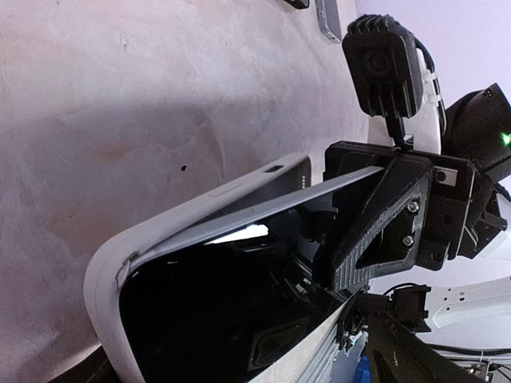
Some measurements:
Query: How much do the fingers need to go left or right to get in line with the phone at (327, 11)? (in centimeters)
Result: right by 9
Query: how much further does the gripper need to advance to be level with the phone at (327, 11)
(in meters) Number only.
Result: 0.31
